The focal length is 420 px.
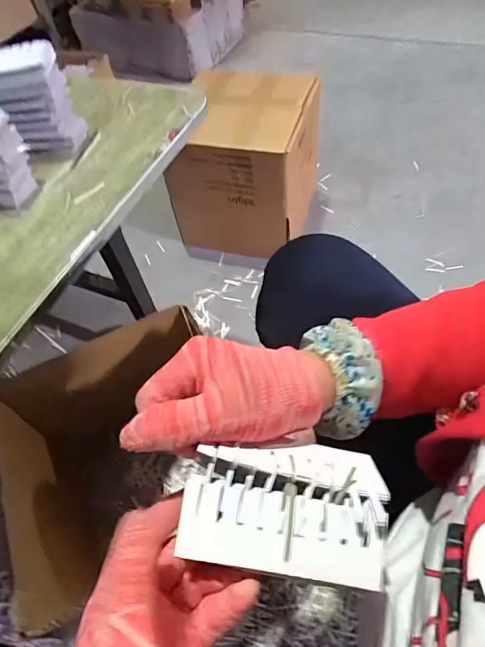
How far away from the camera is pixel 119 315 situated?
0.981 metres

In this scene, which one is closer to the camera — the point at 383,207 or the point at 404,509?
the point at 404,509

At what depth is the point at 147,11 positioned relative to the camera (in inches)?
56.54

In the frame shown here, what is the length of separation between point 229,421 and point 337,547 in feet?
0.299

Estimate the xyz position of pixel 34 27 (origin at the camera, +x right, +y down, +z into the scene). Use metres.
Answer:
(-0.882, -1.258, 1.772)

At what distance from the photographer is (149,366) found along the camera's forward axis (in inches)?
25.18

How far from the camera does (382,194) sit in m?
1.096

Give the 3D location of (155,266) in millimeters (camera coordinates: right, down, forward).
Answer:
(-239, -154, 1139)

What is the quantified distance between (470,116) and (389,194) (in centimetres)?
61.8

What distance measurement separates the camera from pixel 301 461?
0.250 metres

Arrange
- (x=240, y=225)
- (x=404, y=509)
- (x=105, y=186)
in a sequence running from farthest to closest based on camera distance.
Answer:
1. (x=240, y=225)
2. (x=105, y=186)
3. (x=404, y=509)

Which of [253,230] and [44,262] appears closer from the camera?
[44,262]

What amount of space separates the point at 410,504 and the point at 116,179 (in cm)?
45.1

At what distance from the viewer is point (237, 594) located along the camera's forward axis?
23.5 cm

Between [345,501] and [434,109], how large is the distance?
1.578 meters

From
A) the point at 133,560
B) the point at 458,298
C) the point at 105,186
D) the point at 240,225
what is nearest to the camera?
the point at 133,560

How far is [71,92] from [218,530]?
0.638 metres

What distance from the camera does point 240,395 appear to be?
23.9 cm

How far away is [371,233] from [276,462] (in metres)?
0.995

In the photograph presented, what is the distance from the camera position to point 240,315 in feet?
3.128

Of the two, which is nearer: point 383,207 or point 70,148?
point 70,148

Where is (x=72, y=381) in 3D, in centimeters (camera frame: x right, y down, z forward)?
(-24.7, 8.4, 60.5)

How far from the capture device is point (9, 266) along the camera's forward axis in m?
0.412
